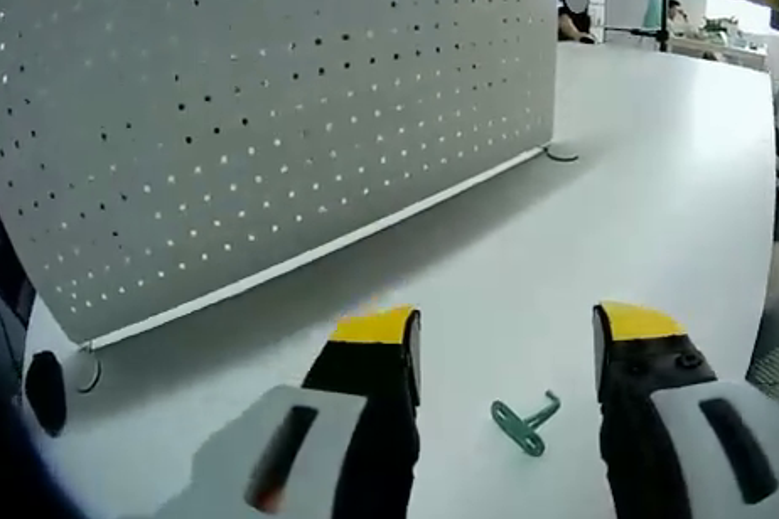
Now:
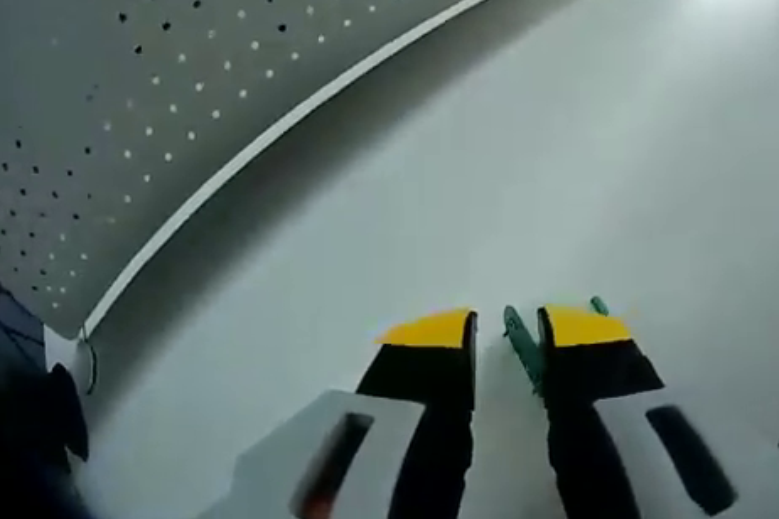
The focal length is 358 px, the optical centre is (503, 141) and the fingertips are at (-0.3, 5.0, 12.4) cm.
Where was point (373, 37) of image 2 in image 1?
[387, 205]
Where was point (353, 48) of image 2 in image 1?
[369, 211]
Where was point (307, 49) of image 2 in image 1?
[332, 206]
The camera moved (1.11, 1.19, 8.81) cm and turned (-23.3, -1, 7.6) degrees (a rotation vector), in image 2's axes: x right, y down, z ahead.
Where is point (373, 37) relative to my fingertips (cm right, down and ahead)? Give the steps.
Same point in image 1: (387, 205)
Lens distortion: too large to triangulate
Depth ≈ 28.8 cm
Right of the camera ≈ -11.3 cm
Down from the camera ≈ -9.0 cm
Offset = (right, down, depth) - fingertips = (-11.3, -9.0, 28.8) - (-0.3, 5.0, 12.4) = (-11.0, -14.0, 16.4) cm
Is that point where the fingertips would close? no
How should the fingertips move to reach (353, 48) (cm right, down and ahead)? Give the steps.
Same point in image 1: (369, 211)
Lens distortion: too large to triangulate
Depth ≈ 27.7 cm
Right of the camera ≈ -12.7 cm
Down from the camera ≈ -7.9 cm
Offset = (right, down, depth) - fingertips = (-12.7, -7.9, 27.7) - (-0.3, 5.0, 12.4) = (-12.4, -12.9, 15.3) cm
Is that point where the fingertips would close? no
